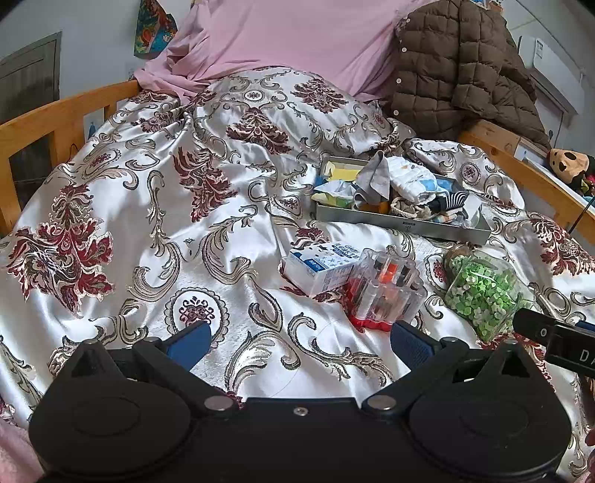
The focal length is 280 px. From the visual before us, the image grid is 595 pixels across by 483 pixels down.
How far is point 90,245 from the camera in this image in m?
0.223

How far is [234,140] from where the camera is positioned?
0.607 metres

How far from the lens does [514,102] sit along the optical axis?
0.689 m

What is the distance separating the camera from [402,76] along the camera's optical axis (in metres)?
0.873

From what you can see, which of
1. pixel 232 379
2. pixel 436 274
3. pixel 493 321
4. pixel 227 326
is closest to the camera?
pixel 232 379

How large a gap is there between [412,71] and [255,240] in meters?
0.962

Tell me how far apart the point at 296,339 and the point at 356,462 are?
222 millimetres

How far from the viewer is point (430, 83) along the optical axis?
0.805 m

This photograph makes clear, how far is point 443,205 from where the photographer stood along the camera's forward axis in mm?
451

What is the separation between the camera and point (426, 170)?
481 mm

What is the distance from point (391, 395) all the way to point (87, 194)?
341 millimetres

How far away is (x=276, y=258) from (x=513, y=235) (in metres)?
0.517

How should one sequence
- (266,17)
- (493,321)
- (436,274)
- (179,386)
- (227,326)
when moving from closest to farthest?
(179,386)
(227,326)
(493,321)
(436,274)
(266,17)

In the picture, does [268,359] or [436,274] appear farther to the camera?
[436,274]

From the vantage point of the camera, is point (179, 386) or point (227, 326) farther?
point (227, 326)

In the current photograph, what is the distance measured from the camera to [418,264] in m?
0.427

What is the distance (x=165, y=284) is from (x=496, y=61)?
1109mm

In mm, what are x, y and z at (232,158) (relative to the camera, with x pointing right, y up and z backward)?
(-159, 217, -594)

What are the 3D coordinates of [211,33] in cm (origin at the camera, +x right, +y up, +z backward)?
(-34.0, 83.3, -75.9)

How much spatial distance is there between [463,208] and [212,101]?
2.344ft

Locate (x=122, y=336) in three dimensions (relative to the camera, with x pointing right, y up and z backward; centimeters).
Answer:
(-15.7, -7.2, -19.8)

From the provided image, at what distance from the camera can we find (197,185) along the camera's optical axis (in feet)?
1.304
